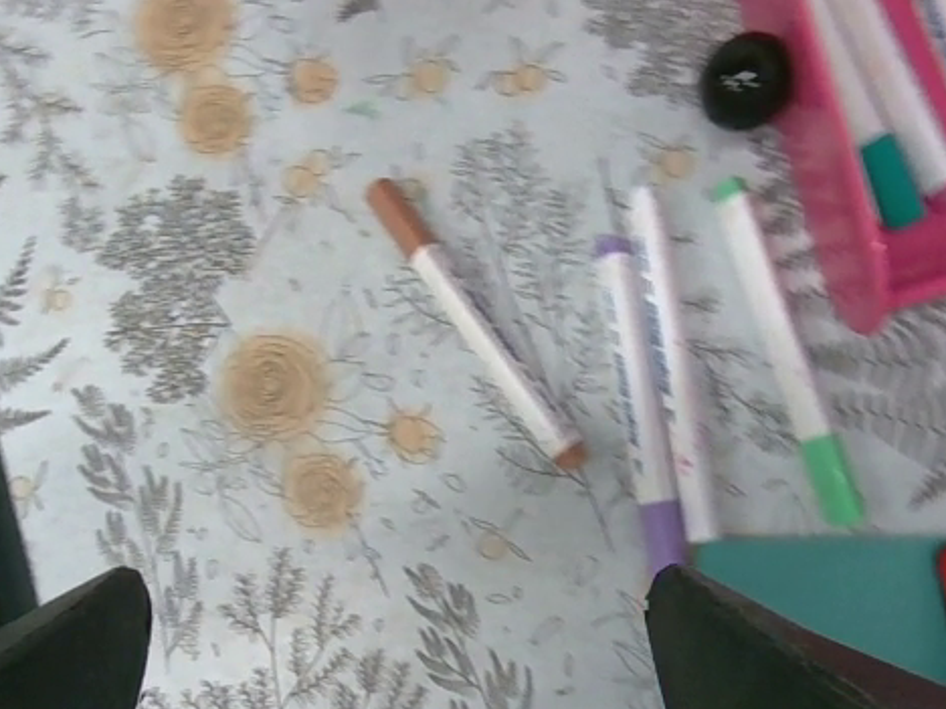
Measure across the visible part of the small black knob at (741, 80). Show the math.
Actual size ≈ 2.8 cm
Edge pixels: (700, 80), (793, 80)
Size in pixels = 793 − 700 = 93 px
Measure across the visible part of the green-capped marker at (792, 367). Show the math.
Actual size ≈ 11.9 cm
Edge pixels: (732, 192), (849, 530)
Size in pixels = √((849 − 732)² + (530 − 192)²) = 358 px
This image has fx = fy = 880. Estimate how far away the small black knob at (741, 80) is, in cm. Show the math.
Distance from the camera = focal length × actual size / size in pixels = 880 × 2.8 / 93 = 26.5 cm
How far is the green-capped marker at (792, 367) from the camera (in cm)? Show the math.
Distance from the camera = focal length × actual size / size in pixels = 880 × 11.9 / 358 = 29.3 cm
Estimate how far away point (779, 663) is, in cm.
9.8
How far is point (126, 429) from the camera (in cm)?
32.7
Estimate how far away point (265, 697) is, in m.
0.314
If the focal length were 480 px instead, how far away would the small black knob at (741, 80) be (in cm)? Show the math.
Distance from the camera = focal length × actual size / size in pixels = 480 × 2.8 / 93 = 14.5 cm
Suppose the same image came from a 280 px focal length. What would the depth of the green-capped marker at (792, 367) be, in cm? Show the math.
Distance from the camera = focal length × actual size / size in pixels = 280 × 11.9 / 358 = 9.3 cm
